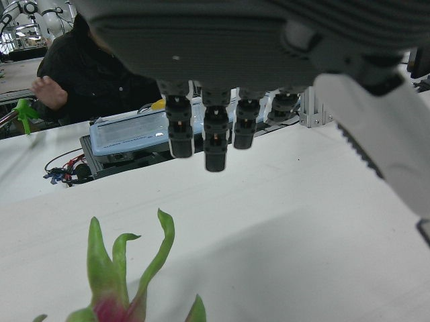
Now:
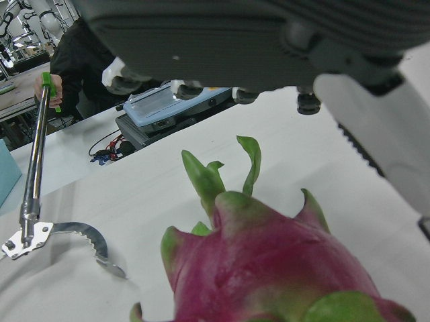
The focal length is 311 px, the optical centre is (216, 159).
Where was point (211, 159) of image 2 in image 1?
[149, 213]
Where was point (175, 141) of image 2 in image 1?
[124, 181]
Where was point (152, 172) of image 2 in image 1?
[86, 213]
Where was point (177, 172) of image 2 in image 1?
[110, 220]
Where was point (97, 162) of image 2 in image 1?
[50, 179]
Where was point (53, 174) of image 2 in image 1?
[1, 182]
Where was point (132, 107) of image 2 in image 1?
[97, 131]
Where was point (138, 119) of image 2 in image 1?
[96, 147]
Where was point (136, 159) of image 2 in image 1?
[75, 194]
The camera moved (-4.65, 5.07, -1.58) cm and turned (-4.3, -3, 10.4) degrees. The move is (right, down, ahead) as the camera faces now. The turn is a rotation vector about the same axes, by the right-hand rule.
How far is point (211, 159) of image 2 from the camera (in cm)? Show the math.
Match in image 1: (149, 213)
Lens distortion: small
Corrected for the turn = (149, 213) rotated by (4.3, 3, -10.4) degrees = (175, 198)
Disparity in y = 198 - 159 = 39 px
Pixels from centre = 198 - 159 = 39 px
Depth = (focal length · move down - pixels from centre · move ahead) / disparity = (311 · 5.07 - 39 · (-1.58)) / 39 = (1576.77 - (-61.62)) / 39 = 1638.39 / 39 = 42.0 cm
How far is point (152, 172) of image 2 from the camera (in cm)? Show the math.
Match in image 1: (86, 213)
Lens distortion: small
Corrected for the turn = (86, 213) rotated by (4.3, 3, -10.4) degrees = (115, 209)
Disparity in x = 115 - 152 = -37 px
Pixels from centre = 115 - 216 = -101 px
Depth = (focal length · move right - pixels from centre · move ahead) / disparity = (311 · (-4.65) - (-101) · (-1.58)) / (-37) = (-1446.15 - 159.58) / (-37) = -1605.73 / (-37) = 43.4 cm
